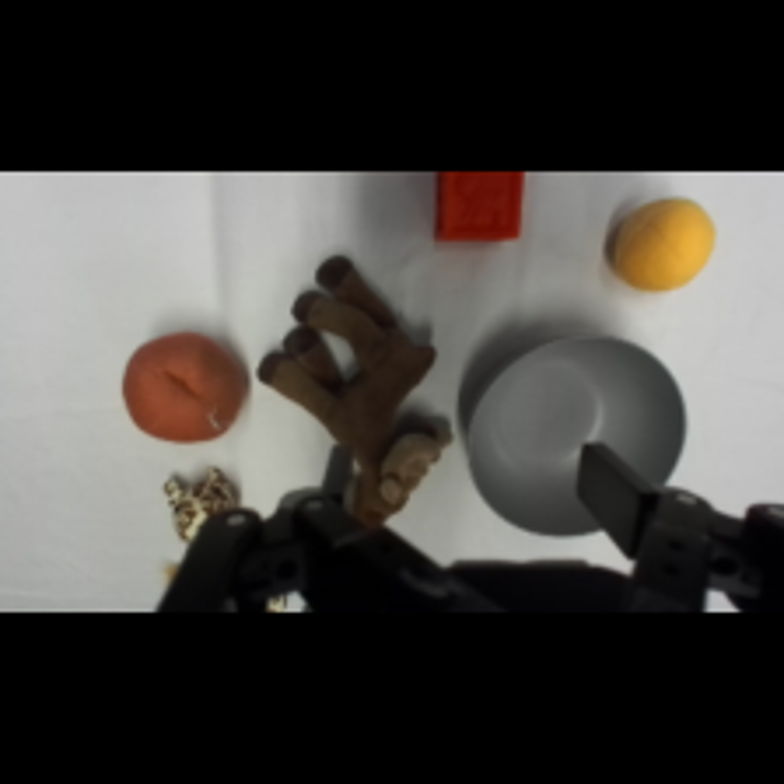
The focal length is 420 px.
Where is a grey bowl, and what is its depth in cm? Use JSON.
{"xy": [568, 421], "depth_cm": 40.0}
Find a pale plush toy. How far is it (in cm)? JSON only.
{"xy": [201, 498], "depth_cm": 40.4}
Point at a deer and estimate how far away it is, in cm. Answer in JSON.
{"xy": [358, 376], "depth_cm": 34.8}
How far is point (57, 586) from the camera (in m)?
0.455
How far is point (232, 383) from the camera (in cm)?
35.9
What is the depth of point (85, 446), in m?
0.407
